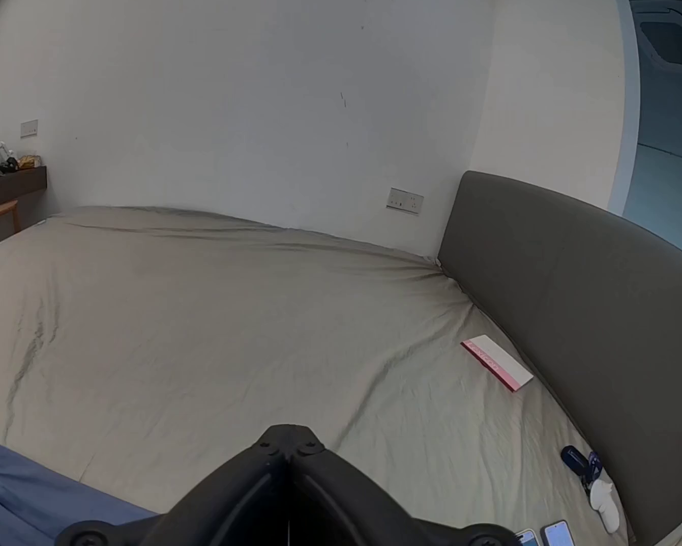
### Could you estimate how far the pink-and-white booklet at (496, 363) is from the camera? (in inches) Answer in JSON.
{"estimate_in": 28.2}

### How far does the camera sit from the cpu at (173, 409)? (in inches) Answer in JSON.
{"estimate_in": null}

